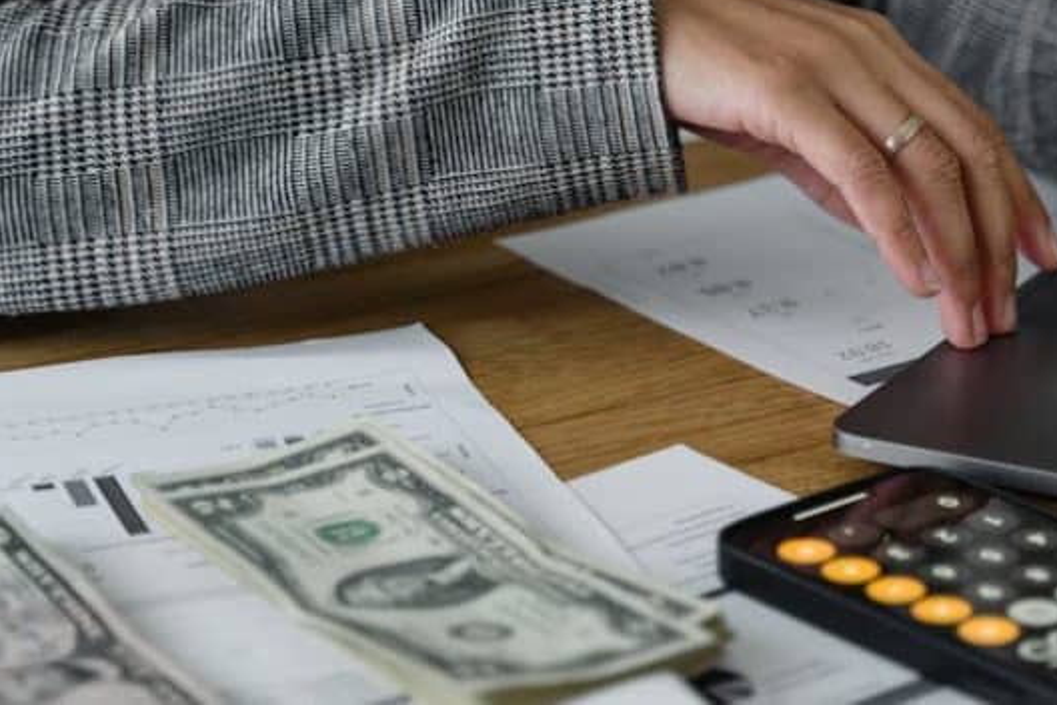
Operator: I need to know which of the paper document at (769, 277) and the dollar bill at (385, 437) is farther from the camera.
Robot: The paper document
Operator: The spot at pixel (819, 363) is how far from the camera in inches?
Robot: About 43.8 inches
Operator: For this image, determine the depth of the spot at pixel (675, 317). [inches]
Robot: About 45.3 inches
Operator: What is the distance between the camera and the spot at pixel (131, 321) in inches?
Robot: About 45.1 inches
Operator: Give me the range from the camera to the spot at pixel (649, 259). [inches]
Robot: About 47.3 inches
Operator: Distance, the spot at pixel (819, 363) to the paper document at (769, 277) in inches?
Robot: About 3.1 inches
